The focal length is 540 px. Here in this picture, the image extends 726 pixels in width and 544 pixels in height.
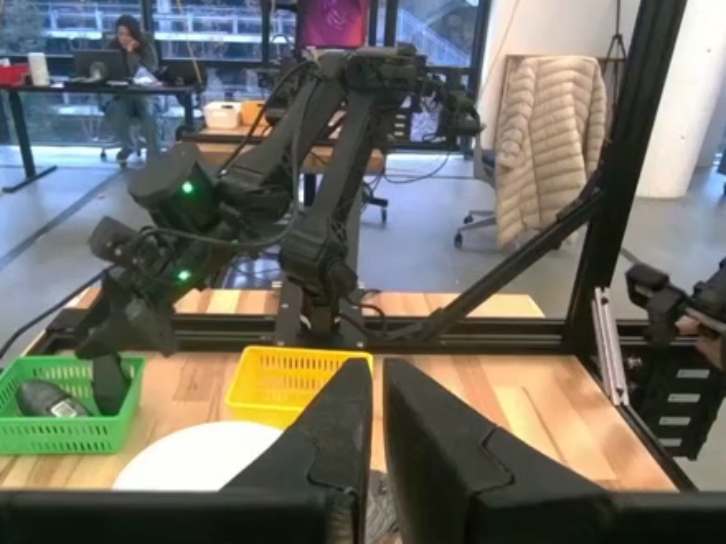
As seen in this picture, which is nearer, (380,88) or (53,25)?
(380,88)

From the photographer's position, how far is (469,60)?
3.990m

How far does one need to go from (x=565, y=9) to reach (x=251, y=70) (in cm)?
221.4

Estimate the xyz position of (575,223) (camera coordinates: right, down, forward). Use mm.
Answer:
(264, -61, 685)

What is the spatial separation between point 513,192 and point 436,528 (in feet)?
10.237

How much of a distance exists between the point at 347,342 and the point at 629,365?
413mm

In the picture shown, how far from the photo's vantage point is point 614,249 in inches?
27.71

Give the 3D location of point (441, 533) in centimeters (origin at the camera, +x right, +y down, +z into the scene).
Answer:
(1.0, 3.4, 6.9)

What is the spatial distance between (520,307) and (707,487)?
4.310 feet

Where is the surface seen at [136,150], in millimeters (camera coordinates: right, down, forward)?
(-1782, -950, 4109)

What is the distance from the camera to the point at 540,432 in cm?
61.3

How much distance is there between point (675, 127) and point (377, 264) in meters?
2.589

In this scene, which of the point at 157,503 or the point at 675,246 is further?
the point at 675,246

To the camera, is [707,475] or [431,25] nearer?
[707,475]

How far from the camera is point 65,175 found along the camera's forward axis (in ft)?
14.094

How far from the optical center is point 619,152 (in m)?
0.654

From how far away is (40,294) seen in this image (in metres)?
2.516

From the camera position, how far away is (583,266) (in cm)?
72.5

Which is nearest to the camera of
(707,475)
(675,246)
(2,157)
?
(707,475)

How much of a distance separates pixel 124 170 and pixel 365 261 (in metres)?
2.497

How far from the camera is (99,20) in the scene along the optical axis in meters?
3.909

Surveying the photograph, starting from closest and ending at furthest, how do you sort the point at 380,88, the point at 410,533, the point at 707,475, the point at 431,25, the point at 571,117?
1. the point at 410,533
2. the point at 380,88
3. the point at 707,475
4. the point at 571,117
5. the point at 431,25

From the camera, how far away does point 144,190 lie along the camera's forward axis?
1.598 ft
